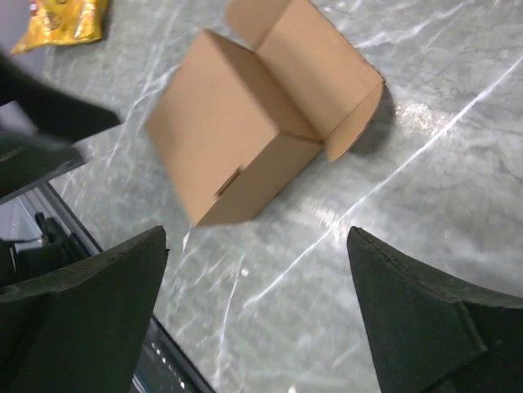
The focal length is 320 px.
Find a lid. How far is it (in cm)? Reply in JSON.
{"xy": [335, 88], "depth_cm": 23.6}
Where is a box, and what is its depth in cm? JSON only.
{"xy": [242, 118], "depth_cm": 21.0}
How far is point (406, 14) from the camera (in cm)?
20.4
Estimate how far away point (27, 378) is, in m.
0.068
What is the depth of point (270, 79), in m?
0.257
